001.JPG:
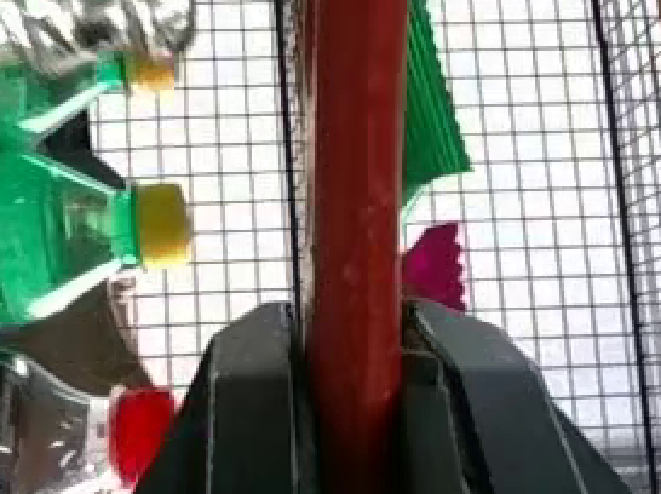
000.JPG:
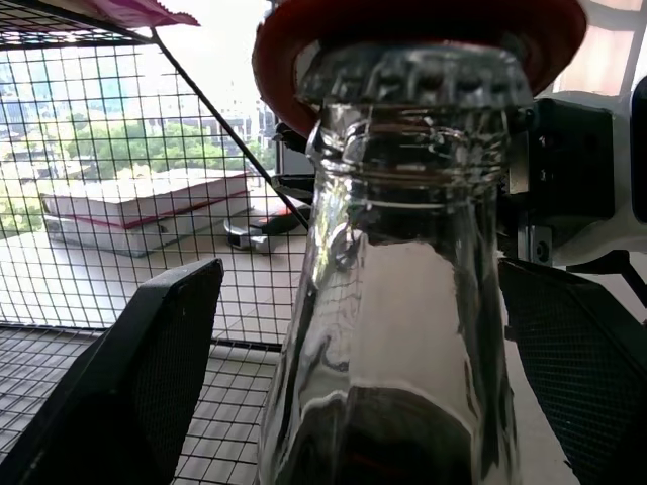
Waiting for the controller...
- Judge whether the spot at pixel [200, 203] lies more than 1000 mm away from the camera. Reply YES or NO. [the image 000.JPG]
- NO
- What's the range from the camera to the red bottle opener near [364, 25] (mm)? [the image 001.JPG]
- 75 mm
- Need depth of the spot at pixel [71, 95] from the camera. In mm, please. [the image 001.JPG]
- 323 mm
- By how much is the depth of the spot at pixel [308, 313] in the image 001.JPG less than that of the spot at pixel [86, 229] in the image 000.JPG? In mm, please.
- 401 mm
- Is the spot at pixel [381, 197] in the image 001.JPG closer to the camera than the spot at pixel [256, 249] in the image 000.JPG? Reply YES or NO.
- YES
